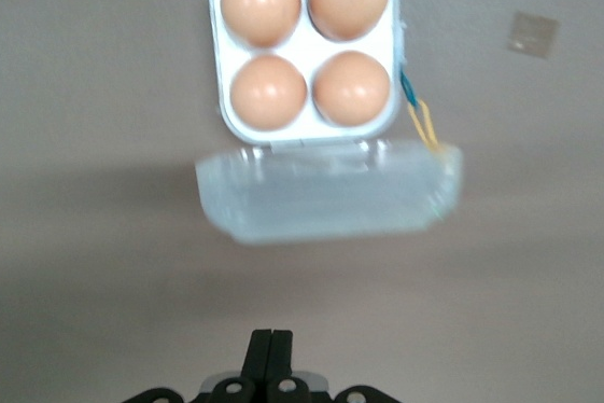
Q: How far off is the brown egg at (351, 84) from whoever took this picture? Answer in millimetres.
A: 217 mm
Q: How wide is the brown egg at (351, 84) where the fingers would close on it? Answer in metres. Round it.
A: 0.04 m
